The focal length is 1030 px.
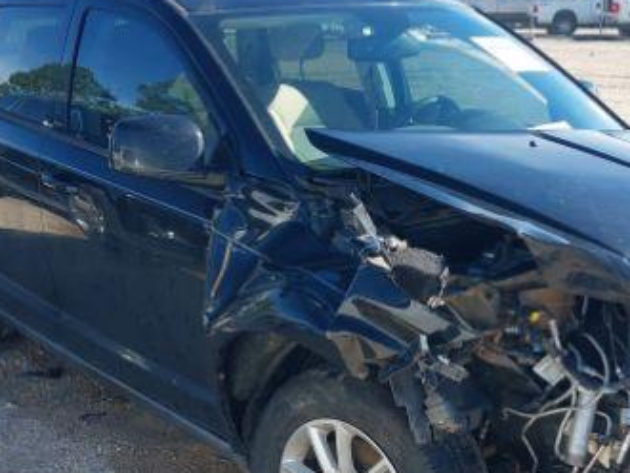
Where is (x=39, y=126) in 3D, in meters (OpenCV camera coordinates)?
(-1.13, -0.45, 4.40)

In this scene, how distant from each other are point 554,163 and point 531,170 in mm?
157

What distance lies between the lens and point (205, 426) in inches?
142

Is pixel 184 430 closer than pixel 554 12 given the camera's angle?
Yes

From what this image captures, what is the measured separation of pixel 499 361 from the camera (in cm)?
276

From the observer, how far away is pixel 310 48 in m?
3.85

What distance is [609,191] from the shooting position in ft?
9.89

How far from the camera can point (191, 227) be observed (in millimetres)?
3487

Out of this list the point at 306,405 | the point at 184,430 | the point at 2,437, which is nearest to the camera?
the point at 306,405

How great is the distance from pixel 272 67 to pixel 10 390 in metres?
2.37

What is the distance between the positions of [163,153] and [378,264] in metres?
0.87

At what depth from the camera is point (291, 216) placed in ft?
10.4

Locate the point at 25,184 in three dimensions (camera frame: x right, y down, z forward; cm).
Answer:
(-121, -22, 447)

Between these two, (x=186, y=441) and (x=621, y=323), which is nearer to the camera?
(x=621, y=323)

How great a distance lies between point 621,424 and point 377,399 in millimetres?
683

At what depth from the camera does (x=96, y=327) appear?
13.7 feet

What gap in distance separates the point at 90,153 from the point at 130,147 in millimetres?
779

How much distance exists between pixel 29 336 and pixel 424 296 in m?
2.65

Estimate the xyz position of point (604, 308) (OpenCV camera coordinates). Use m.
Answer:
(0.77, 0.19, 2.70)

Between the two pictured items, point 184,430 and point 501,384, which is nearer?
point 501,384

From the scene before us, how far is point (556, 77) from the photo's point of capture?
447 cm

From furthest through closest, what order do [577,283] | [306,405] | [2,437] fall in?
1. [2,437]
2. [306,405]
3. [577,283]

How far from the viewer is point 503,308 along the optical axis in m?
2.71
